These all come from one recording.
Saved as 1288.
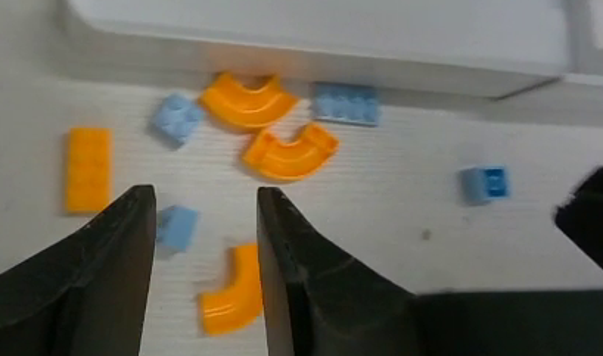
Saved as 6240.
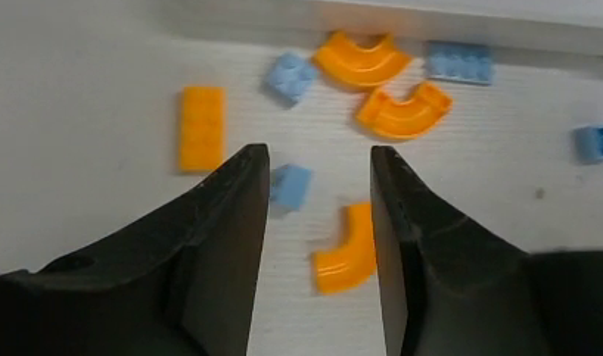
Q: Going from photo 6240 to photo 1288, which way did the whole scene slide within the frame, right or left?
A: left
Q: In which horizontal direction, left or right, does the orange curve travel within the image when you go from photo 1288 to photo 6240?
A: right
